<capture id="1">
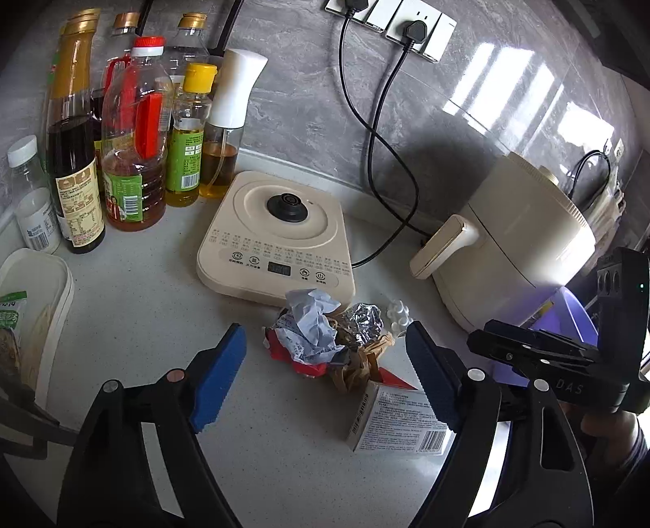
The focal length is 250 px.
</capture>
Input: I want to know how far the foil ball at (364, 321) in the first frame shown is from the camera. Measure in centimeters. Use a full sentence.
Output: The distance from the camera to the foil ball at (364, 321) in the first frame shown comes out to 23.6 cm.
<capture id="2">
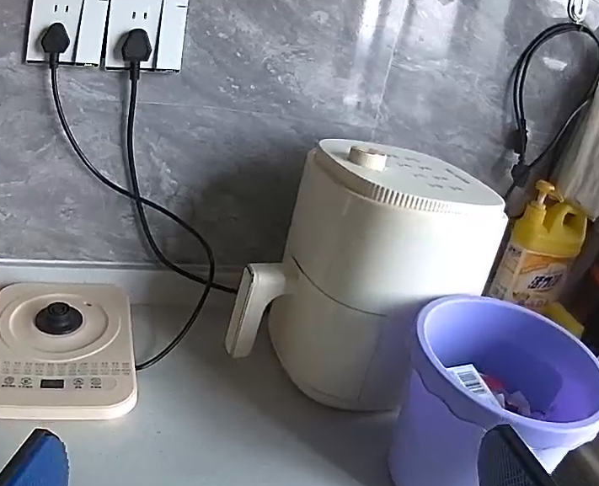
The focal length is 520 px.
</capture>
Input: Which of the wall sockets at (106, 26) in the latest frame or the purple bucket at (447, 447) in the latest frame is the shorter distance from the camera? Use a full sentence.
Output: The wall sockets at (106, 26) in the latest frame and the purple bucket at (447, 447) in the latest frame differ in depth, and the closer of them is the purple bucket.
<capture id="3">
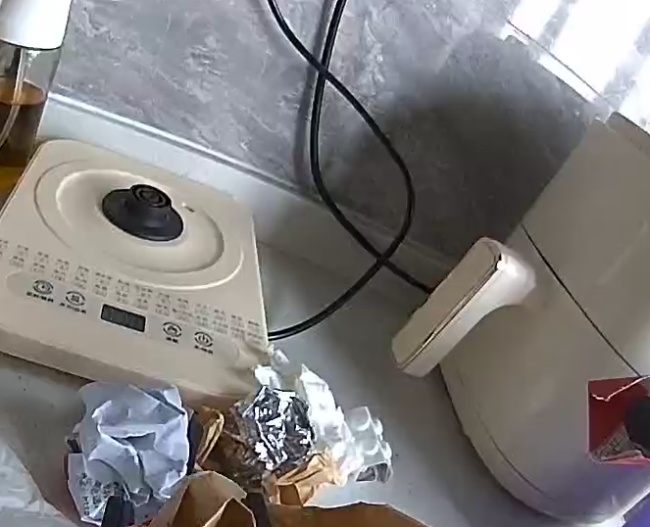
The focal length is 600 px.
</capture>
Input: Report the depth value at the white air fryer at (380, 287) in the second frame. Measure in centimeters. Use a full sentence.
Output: The white air fryer at (380, 287) in the second frame has a depth from the camera of 48.4 cm.
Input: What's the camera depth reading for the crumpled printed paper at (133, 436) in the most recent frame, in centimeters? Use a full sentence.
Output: Measured from the camera, the crumpled printed paper at (133, 436) in the most recent frame is 21.3 cm away.
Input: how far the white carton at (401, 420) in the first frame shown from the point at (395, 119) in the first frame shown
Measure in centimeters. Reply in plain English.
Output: Straight-line distance, the white carton at (401, 420) in the first frame shown to the point at (395, 119) in the first frame shown: 39.0 cm.
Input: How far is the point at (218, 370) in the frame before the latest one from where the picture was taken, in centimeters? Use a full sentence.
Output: The distance from the camera to the point at (218, 370) in the frame before the latest one is 57.6 cm.
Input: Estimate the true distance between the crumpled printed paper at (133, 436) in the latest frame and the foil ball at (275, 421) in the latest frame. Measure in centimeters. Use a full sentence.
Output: distance from the crumpled printed paper at (133, 436) in the latest frame to the foil ball at (275, 421) in the latest frame is roughly 8.7 cm
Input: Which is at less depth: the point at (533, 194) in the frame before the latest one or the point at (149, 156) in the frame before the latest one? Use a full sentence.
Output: When the point at (533, 194) in the frame before the latest one and the point at (149, 156) in the frame before the latest one are compared by distance to the camera, the closer is the point at (149, 156) in the frame before the latest one.
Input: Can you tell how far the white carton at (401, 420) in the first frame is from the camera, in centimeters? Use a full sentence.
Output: From where the picture was taken, the white carton at (401, 420) in the first frame is about 17.2 cm away.
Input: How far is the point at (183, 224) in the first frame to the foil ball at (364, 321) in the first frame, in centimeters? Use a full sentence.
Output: The point at (183, 224) in the first frame and the foil ball at (364, 321) in the first frame are 24.1 cm apart.
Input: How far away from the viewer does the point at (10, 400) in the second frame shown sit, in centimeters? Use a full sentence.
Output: Looking through the camera, the point at (10, 400) in the second frame shown is about 41.9 cm away.
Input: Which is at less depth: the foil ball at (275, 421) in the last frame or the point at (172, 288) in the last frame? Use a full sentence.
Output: Comparing how far the foil ball at (275, 421) in the last frame and the point at (172, 288) in the last frame are from the camera, the nearer is the foil ball at (275, 421) in the last frame.
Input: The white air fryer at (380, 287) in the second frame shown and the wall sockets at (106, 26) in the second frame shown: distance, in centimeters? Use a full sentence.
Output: Going straight from the white air fryer at (380, 287) in the second frame shown to the wall sockets at (106, 26) in the second frame shown covers 40.3 cm.
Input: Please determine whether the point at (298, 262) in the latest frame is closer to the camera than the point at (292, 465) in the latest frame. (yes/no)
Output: No.
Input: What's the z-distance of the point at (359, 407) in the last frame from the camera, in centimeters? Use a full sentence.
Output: Along the camera's viewing axis, the point at (359, 407) in the last frame is 35.6 cm out.
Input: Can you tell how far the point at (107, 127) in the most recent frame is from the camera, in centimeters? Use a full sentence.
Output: In camera coordinates, the point at (107, 127) in the most recent frame has a depth of 43.8 cm.
